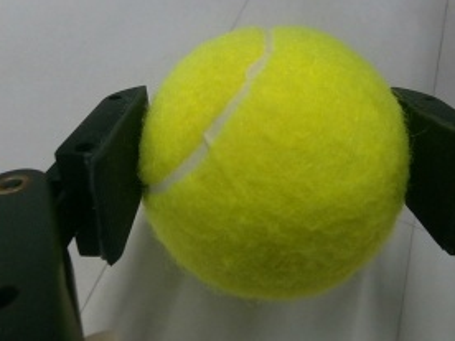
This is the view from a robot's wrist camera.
For the tennis ball, the width is two inches.
The photo places the tennis ball at a depth of two inches.
